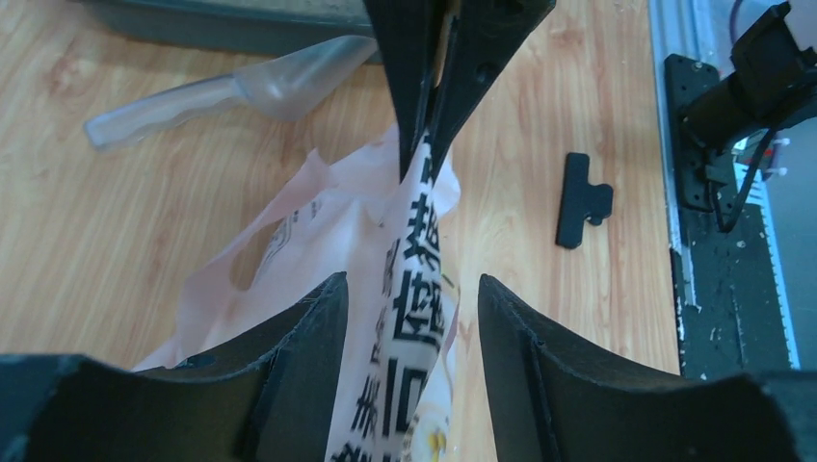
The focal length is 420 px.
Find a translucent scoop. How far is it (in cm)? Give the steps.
Location: (281, 86)
Endpoints: (95, 147), (360, 65)
Apparent span = √((360 − 95)² + (147 − 65)²) = 277 px
Real span ≈ 20.8 cm
Depth = focal length × real span ÷ apparent span = 420 × 20.8 ÷ 277 = 31.5 cm
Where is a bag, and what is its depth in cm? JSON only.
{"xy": [358, 225], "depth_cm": 19.7}
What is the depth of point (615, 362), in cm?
8.0
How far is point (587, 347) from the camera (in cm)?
8.9
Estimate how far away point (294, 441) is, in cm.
8.3
